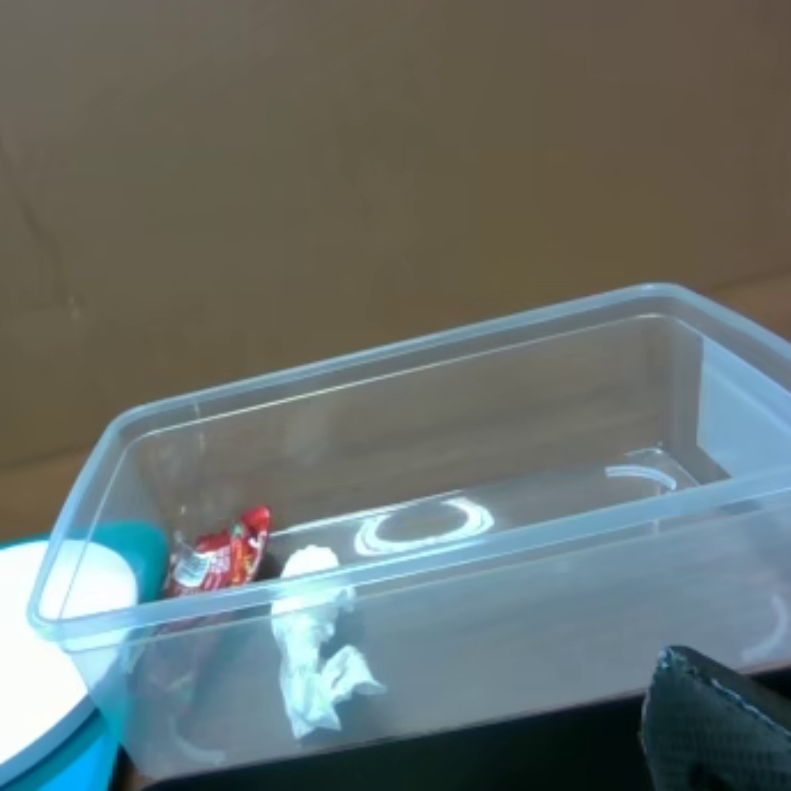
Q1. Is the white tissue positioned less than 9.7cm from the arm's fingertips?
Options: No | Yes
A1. No

